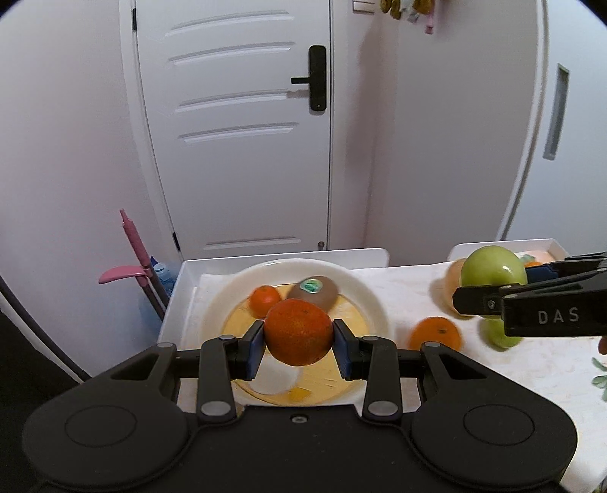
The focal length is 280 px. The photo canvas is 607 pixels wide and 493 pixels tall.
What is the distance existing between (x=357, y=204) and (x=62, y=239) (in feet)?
3.95

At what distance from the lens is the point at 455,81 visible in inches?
19.49

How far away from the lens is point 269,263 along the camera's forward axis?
0.35m

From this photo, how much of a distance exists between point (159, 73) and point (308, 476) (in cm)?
125.2

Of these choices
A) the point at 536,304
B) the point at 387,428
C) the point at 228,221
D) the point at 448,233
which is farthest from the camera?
the point at 228,221

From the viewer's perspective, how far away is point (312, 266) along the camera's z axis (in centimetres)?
35.0

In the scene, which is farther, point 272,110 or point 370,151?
point 370,151

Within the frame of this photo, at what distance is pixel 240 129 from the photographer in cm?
103.8

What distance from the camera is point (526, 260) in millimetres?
389

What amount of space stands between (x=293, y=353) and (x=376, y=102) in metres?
1.17

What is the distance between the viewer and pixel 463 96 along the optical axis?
48.3 centimetres

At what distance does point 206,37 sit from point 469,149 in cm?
98.5

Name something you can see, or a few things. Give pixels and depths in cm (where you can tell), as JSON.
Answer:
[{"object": "white tray", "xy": [178, 300], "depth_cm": 30.7}, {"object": "small tangerine", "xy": [264, 300]}, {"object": "kiwi", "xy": [313, 291], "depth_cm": 29.9}, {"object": "white plate", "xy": [374, 303], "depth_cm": 30.4}]

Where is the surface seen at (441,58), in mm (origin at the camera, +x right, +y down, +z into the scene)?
(354, -515, 510)

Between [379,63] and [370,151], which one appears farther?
[370,151]

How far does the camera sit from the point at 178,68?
838mm

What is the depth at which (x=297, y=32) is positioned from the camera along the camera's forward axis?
0.81 m

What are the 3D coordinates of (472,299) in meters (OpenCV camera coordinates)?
(0.105, 0.022, 0.150)
